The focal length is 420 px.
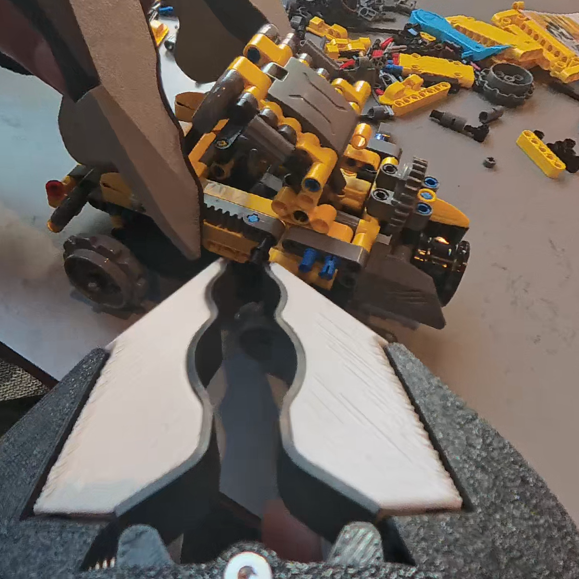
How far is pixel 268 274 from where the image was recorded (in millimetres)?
126

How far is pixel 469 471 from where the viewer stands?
71 mm

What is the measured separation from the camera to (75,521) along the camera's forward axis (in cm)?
5.7

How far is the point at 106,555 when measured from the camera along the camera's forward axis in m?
0.056

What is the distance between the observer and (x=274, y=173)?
16.8 centimetres

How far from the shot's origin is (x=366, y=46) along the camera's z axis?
350mm

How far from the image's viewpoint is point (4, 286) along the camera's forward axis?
18.7 cm

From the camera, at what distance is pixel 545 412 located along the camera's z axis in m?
0.193

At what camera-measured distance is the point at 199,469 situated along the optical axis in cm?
6.7
